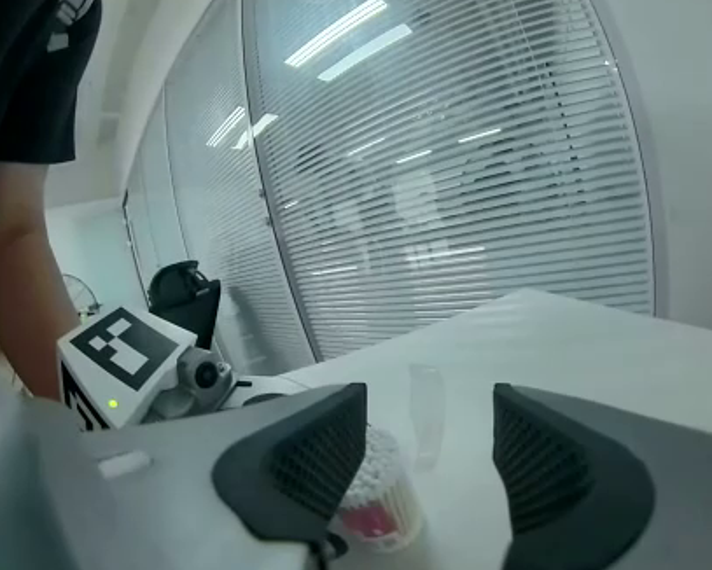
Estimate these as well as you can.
> How far is the point at (627, 271) from where the picture was taken (centimeters)?
About 38.4 centimeters.
> From where this photo was taken, how far away is the point at (310, 310) (centimeters)?
Approximately 108.6 centimeters.
> closer to camera: the point at (205, 303) or the point at (203, 387)?
The point at (203, 387) is closest.
> Of the point at (209, 210) and the point at (263, 221), which sits deeper in the scene?
Farther: the point at (209, 210)
> Find the distance between the point at (310, 310) and the point at (203, 387). Answer in centimeters.
Looks like 90.5 centimeters.
> From the camera's point of view, is the point at (338, 86) more than 120 centimeters away?
no
> How far does the point at (205, 303) sit from the point at (263, 221) (centimeters)?
Roughly 58.5 centimeters in a straight line.
> Based on this photo, what's the distance between the point at (209, 210) and the point at (627, 271) (centimeters)?
~177.2 centimeters
